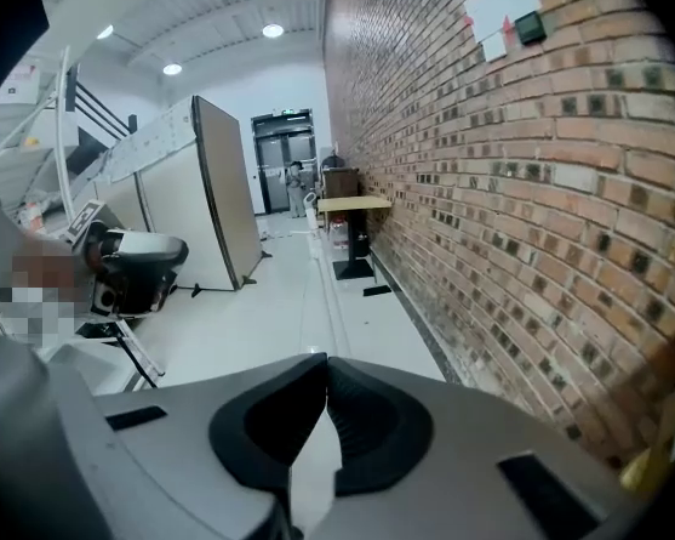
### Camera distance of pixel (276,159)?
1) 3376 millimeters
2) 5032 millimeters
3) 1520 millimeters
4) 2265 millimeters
2)

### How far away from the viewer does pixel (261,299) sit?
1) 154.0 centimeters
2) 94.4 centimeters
1)

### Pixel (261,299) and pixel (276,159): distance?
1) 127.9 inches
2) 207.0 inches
2)

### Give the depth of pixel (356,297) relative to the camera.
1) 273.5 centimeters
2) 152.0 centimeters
2)

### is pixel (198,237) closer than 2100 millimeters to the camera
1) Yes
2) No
1)

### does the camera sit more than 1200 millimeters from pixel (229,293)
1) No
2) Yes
2)

